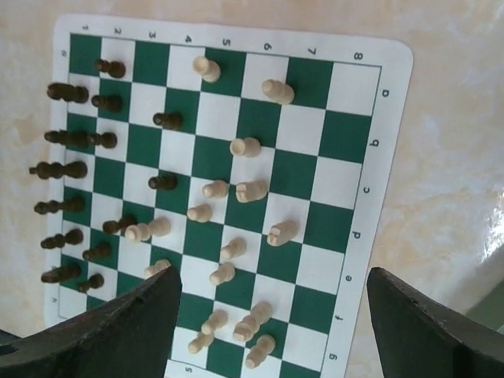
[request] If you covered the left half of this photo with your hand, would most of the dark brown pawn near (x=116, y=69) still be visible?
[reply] no
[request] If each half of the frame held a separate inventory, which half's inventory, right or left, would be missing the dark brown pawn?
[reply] right
